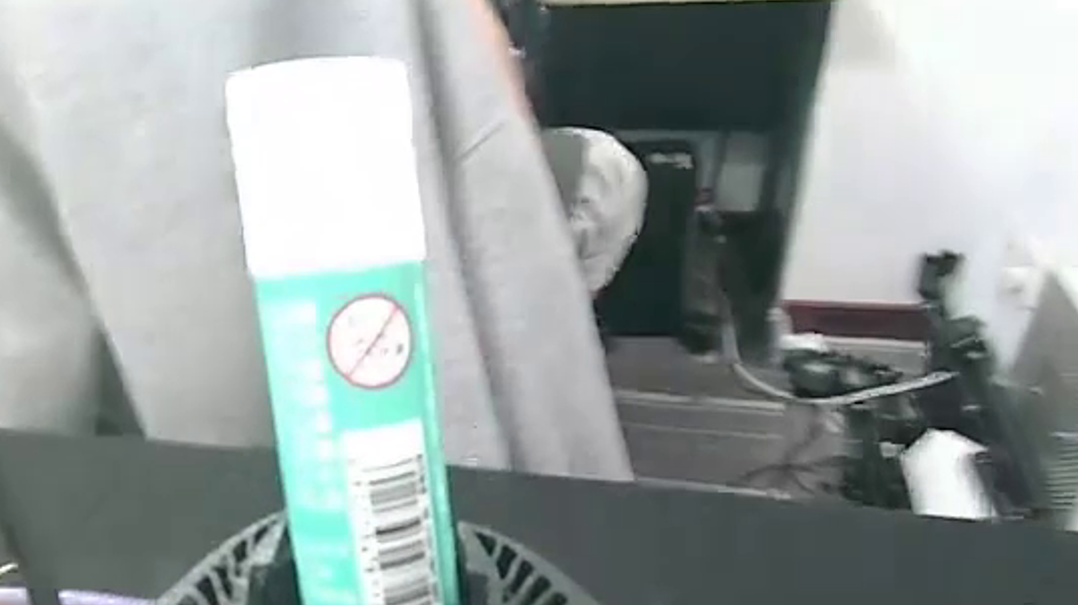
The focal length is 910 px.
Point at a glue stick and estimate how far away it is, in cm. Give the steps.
Location: (354, 419)
Edges: (276, 428), (434, 412)
Size in pixels = √((434 − 276)² + (428 − 412)²) = 159 px
True size ≈ 2.0 cm
Depth = focal length × true size ÷ size in pixels = 910 × 2.0 ÷ 159 = 11.4 cm
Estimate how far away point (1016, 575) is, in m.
0.369
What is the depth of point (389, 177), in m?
0.109
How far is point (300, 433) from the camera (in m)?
0.115
